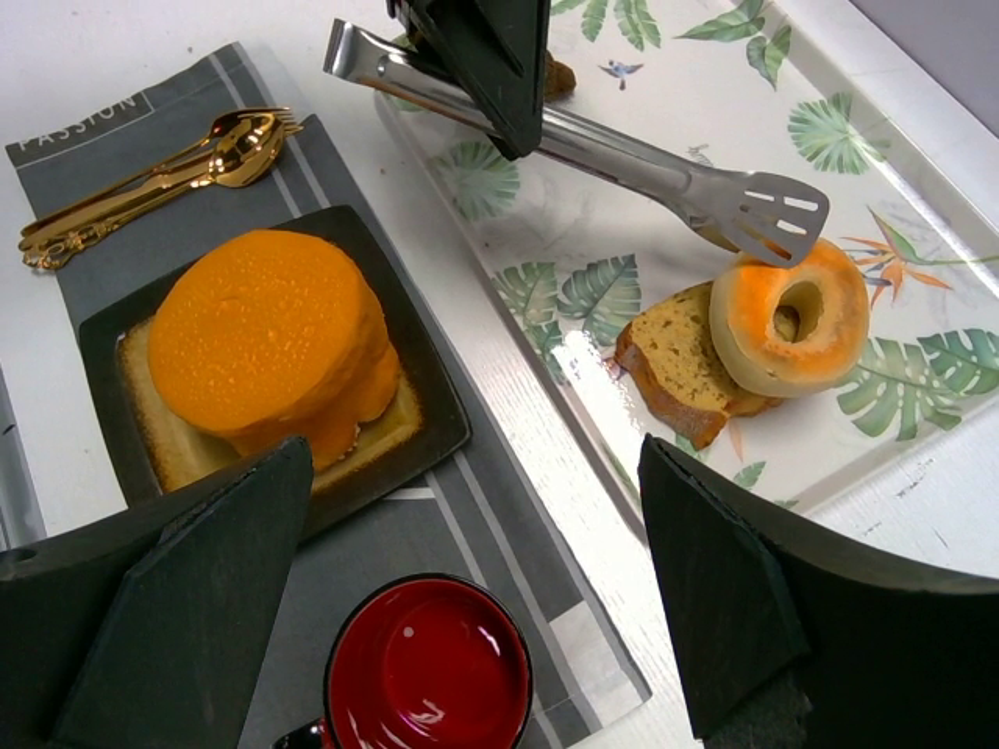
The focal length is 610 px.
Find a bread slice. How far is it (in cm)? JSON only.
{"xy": [671, 364], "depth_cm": 35.9}
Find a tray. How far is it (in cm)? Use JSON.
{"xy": [921, 205], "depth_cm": 41.7}
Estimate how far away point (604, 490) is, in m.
0.363
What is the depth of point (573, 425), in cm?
37.7
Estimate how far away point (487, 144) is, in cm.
45.0
